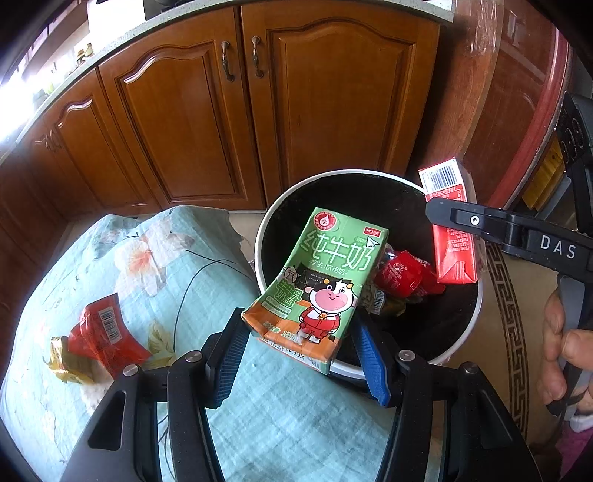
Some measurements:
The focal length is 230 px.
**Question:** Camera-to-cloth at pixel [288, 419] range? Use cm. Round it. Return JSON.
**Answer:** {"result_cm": 12}

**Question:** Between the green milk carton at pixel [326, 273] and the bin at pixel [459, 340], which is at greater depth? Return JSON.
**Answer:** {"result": "bin"}

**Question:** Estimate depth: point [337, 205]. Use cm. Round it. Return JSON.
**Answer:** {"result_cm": 24}

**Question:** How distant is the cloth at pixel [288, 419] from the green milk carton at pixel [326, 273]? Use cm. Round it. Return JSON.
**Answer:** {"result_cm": 10}

